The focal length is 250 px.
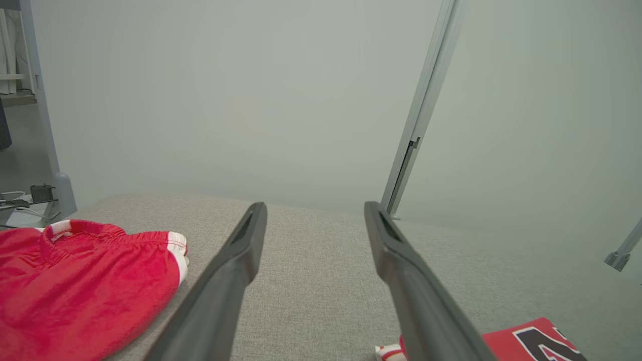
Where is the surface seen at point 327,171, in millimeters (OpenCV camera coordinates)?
(22, -63, 743)

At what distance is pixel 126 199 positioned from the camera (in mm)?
424

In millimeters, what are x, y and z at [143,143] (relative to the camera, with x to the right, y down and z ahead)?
(-494, -137, 675)

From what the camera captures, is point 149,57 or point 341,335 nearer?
point 341,335

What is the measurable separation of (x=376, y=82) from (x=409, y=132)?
17.2 cm

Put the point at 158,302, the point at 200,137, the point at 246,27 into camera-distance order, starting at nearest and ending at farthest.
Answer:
the point at 158,302, the point at 246,27, the point at 200,137

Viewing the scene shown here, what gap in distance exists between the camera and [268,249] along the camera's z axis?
0.333 m

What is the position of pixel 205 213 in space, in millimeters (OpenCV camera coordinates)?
(-190, 35, 405)

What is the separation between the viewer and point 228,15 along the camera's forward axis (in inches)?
22.37

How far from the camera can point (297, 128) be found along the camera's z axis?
2.253 feet

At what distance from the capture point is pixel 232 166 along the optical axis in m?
0.718

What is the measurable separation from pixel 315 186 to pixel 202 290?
69.6cm

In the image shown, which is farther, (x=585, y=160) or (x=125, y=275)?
(x=585, y=160)

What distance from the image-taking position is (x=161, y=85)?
0.620 metres

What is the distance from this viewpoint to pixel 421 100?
679 mm

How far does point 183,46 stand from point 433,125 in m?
0.697

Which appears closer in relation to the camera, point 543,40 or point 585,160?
point 543,40

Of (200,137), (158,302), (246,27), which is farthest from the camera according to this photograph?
(200,137)

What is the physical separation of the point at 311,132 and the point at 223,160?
26.7 centimetres

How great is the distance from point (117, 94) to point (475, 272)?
0.889 meters

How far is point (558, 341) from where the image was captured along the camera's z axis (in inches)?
8.78

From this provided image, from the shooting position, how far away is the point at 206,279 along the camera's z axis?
0.067 meters

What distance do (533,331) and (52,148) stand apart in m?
1.096
